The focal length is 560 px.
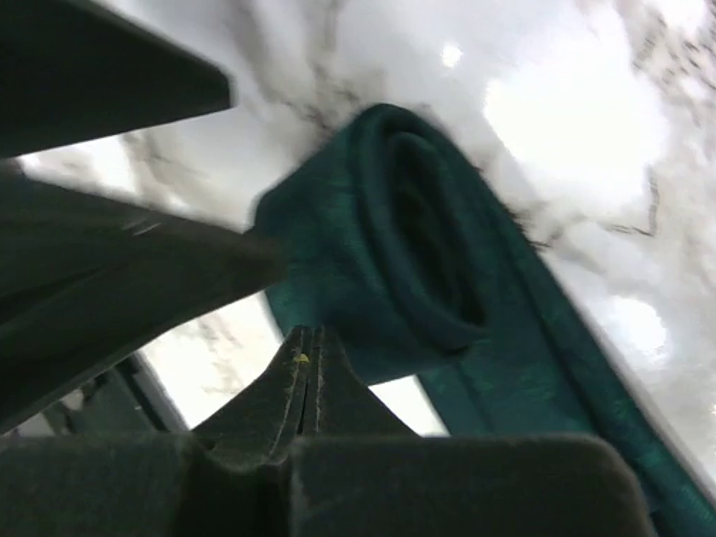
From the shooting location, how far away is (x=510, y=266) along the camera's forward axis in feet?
0.535

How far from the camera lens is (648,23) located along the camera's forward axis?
0.423ft

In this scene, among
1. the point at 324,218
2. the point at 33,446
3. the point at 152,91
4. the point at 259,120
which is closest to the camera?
the point at 33,446

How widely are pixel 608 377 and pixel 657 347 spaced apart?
16 millimetres

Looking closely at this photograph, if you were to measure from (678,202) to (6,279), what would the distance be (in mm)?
150

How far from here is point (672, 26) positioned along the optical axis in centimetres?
12.7

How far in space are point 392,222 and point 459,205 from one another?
25mm

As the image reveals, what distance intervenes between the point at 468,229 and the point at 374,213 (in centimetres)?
3.2

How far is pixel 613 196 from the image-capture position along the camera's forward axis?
0.147m

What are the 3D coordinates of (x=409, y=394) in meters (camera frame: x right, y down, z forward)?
(0.019, 0.047, 0.209)

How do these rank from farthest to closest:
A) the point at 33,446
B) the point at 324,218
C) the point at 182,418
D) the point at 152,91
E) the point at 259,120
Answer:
1. the point at 182,418
2. the point at 259,120
3. the point at 152,91
4. the point at 324,218
5. the point at 33,446

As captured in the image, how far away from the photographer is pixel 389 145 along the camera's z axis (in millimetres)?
151

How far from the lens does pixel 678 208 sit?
14.0 centimetres

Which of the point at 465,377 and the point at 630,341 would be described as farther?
the point at 465,377

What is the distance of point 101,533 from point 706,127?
0.479 feet

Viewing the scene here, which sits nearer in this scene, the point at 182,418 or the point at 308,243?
the point at 308,243

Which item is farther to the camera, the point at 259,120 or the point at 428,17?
the point at 259,120

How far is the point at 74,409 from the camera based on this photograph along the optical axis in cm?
36.9

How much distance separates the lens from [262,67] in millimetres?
190

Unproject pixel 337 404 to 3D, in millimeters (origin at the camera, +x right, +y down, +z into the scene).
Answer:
(-3, 22, 90)

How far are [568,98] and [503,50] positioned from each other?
0.021 meters

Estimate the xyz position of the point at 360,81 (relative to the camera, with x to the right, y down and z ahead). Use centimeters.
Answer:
(0.1, -5.8, 17.3)

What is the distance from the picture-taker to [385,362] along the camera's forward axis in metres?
0.148
